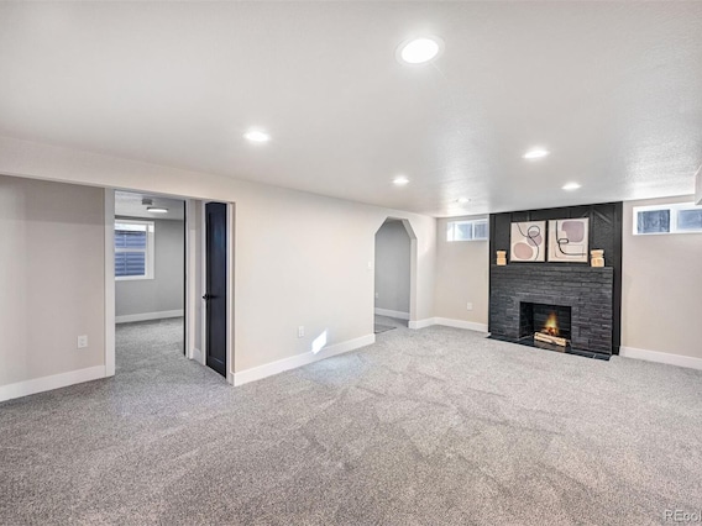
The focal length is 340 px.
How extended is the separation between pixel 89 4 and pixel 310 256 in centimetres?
347

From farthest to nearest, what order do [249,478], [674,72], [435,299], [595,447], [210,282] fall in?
[435,299] > [210,282] > [595,447] > [249,478] > [674,72]

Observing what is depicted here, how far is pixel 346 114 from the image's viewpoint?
1954mm

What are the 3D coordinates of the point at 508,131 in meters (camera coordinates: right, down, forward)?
(1.03, -0.86, 2.20)

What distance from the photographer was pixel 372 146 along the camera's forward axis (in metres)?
2.52

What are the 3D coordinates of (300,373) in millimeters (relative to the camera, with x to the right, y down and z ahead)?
(-605, 1329, 4030)

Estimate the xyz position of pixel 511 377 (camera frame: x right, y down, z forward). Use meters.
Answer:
(1.87, 1.34, 3.95)

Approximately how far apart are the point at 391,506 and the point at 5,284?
3.95 m

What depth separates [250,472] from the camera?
2.18 meters

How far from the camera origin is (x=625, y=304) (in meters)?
4.88

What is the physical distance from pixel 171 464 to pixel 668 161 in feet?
14.7

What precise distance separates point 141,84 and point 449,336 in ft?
18.2

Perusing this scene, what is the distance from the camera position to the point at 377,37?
127 centimetres

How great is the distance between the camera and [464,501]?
6.38 feet

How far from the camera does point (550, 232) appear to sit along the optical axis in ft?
18.3

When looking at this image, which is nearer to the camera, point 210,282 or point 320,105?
point 320,105

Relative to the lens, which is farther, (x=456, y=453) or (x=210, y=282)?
(x=210, y=282)

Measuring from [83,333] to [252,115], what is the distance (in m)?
3.33

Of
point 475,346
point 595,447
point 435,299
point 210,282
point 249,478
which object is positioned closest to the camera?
point 249,478

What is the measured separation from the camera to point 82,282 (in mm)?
3655

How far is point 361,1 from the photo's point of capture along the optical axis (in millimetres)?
1095

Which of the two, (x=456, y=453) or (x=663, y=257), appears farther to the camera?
(x=663, y=257)

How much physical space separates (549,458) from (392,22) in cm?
280
